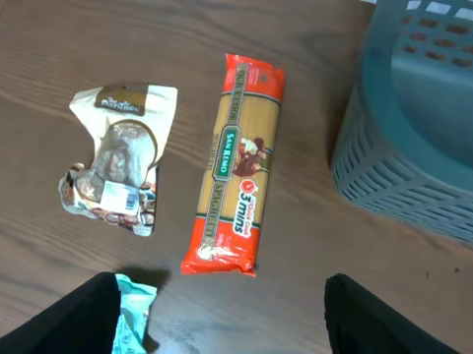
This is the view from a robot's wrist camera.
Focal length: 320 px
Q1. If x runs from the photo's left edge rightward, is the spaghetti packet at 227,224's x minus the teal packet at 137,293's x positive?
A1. yes

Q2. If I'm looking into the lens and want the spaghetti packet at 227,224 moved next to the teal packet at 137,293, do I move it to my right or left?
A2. right

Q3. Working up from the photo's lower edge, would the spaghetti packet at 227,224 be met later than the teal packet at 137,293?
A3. yes

